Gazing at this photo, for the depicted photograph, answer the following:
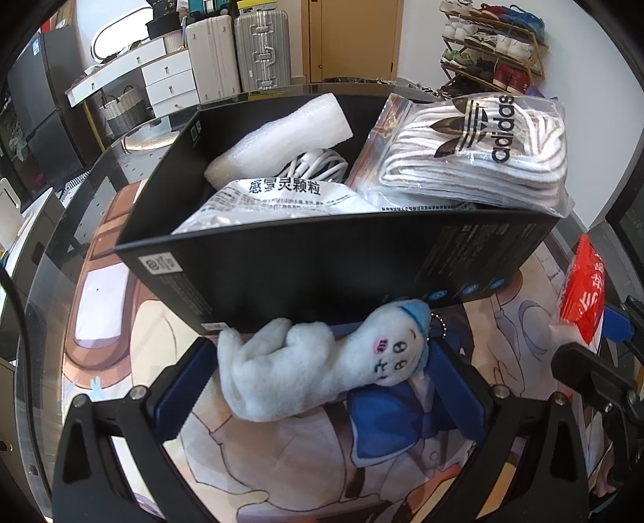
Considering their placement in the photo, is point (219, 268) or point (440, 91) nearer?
point (219, 268)

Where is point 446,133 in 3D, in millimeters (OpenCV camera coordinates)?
(60, -64, 94)

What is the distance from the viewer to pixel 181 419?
0.068 meters

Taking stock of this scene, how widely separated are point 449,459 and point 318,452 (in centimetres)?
6.5

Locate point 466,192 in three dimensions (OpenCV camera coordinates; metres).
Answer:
(0.067, -0.035, 0.096)

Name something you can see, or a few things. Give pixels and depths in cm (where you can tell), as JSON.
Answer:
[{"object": "white sachet pack", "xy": [278, 201], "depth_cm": 10.6}, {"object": "black box", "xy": [322, 262], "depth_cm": 7.6}, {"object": "coiled white cable", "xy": [318, 165]}, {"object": "white plush toy", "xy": [306, 366], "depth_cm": 8.2}]

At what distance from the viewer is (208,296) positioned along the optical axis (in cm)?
8.5

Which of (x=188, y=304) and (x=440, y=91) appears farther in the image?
(x=440, y=91)

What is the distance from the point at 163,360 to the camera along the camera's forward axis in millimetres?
108

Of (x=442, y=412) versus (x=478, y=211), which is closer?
(x=478, y=211)

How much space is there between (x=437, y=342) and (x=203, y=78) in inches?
72.27

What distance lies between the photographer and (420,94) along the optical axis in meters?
0.411

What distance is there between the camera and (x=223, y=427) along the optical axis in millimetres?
92

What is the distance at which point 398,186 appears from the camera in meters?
0.119

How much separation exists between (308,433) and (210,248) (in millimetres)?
88

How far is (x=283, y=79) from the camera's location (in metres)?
1.323

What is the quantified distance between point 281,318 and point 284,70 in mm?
1796

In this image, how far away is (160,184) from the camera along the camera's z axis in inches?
3.32
